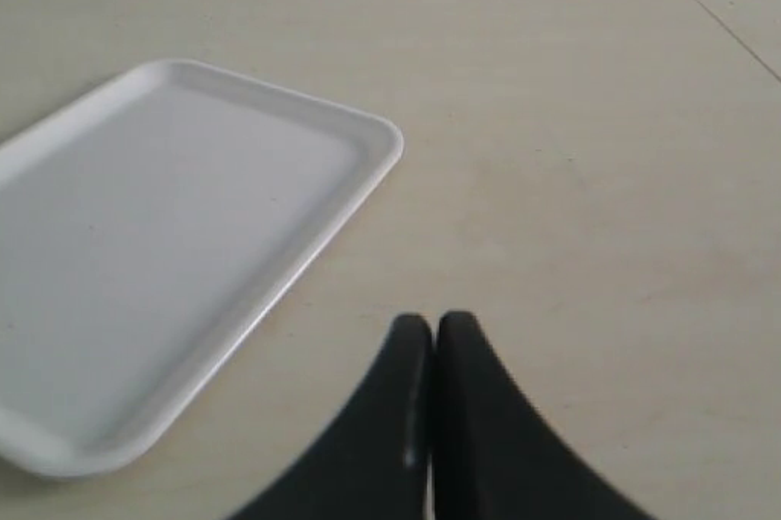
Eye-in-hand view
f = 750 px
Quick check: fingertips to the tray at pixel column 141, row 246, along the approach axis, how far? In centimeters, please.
22.9 cm
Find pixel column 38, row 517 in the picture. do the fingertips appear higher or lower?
higher
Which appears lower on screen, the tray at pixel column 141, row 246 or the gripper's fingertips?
the gripper's fingertips
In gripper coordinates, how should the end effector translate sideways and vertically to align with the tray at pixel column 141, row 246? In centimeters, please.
14.2 cm left / 9.1 cm down
